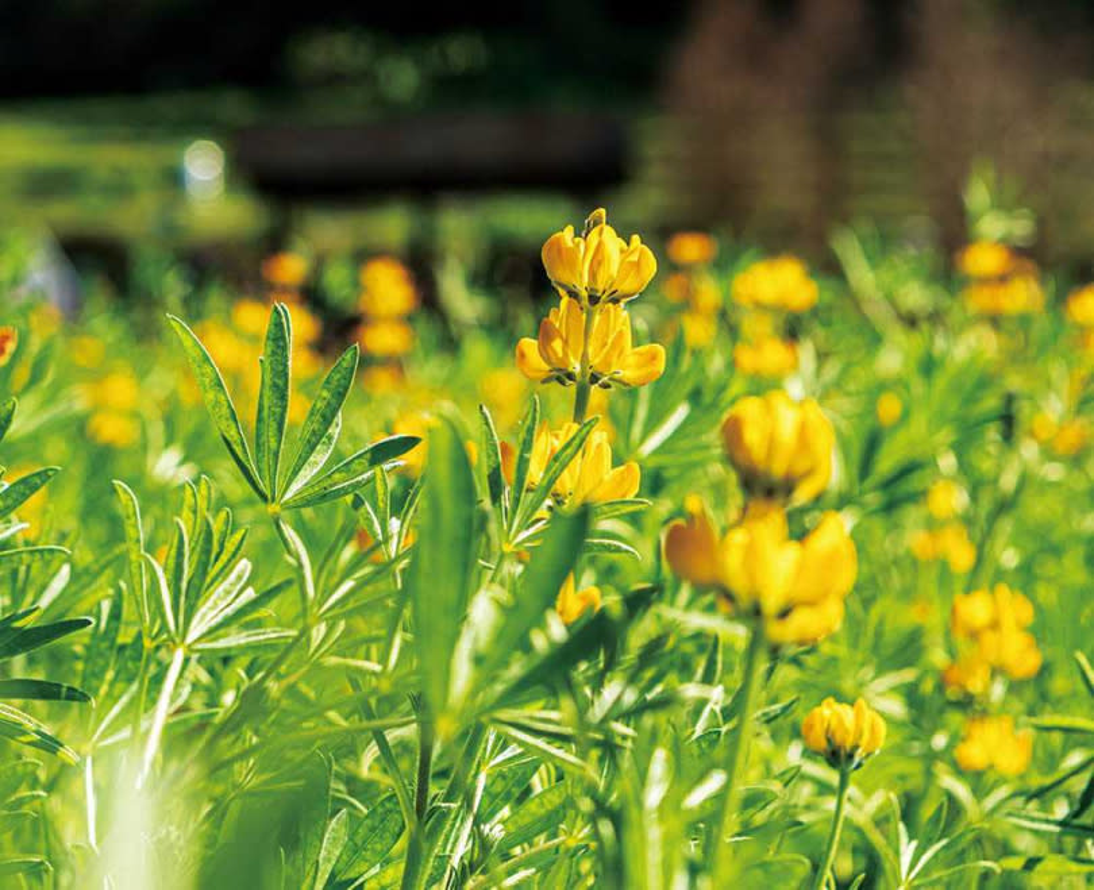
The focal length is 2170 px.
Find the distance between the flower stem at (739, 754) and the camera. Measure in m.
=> It's 0.464 metres away.
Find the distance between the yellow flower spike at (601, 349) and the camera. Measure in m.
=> It's 0.609 metres away.
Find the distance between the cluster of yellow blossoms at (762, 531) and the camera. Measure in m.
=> It's 0.466 metres away.
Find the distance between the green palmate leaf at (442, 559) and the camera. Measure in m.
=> It's 0.462 metres away.
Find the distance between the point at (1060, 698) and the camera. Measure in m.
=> It's 0.879 metres away.
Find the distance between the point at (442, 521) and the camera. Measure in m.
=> It's 0.463 metres away.
